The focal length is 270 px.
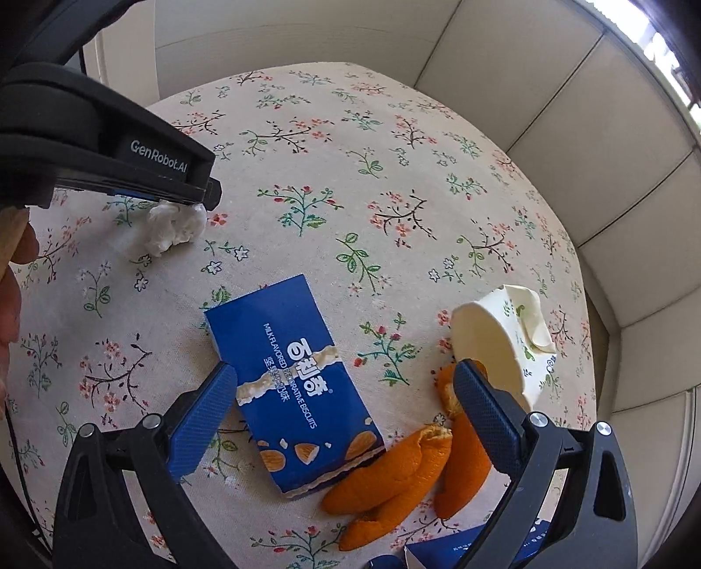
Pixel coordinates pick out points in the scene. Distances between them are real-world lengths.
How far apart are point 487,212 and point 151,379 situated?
0.289 m

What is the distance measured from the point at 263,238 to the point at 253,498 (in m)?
0.149

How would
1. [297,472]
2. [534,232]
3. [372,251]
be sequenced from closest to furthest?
[297,472] < [372,251] < [534,232]

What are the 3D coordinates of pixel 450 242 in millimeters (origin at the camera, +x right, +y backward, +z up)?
(82, -199, 37)

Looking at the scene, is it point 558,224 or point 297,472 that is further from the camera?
point 558,224

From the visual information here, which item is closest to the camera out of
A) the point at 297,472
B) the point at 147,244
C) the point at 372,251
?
the point at 297,472

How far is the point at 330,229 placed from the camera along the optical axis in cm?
17.5

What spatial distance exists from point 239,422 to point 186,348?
0.154 ft

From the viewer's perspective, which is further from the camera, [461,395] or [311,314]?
[311,314]

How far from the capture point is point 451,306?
0.177 m

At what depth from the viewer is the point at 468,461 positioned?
4.52 inches

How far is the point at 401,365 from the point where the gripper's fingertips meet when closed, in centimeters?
3.9

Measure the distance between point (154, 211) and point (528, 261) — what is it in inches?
11.98

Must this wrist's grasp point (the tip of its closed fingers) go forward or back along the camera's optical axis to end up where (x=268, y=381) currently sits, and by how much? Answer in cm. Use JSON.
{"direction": "back", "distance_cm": 1.9}

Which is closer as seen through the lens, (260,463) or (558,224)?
(260,463)

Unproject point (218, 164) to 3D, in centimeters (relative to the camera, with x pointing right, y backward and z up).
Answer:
(-9.5, -17.2, 9.4)

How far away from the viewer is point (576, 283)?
0.256m

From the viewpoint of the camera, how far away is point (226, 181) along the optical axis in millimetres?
168

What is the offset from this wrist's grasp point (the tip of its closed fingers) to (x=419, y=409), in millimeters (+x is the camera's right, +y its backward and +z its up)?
(42, -14, -33)

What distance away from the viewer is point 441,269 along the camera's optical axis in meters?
0.187

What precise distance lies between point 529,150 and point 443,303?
2.645 feet

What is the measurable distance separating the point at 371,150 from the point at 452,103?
782mm

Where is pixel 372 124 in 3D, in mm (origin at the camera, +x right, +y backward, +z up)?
(27, -231, 164)

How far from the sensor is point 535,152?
1.976 ft

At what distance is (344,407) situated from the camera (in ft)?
0.377

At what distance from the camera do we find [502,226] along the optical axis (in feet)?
0.740

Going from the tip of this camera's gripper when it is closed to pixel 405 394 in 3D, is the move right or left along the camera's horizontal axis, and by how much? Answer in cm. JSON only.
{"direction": "right", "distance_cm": 3.4}
